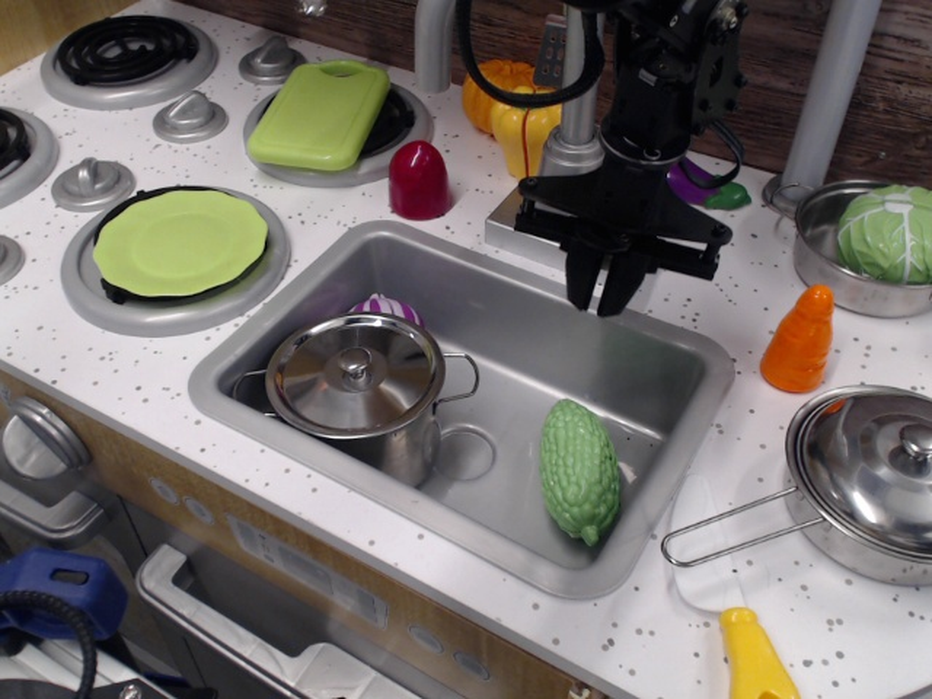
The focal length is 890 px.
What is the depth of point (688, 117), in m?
0.371
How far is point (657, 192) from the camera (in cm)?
40.0
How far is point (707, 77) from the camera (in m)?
0.345
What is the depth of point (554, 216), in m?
0.444
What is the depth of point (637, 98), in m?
0.369
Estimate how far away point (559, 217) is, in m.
0.443
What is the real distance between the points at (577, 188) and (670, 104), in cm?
8.0
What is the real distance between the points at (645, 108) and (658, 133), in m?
0.012
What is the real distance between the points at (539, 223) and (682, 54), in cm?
11.0
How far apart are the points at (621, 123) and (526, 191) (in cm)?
6.3
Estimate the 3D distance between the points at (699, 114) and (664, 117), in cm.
1.4
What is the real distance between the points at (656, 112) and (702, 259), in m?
0.093
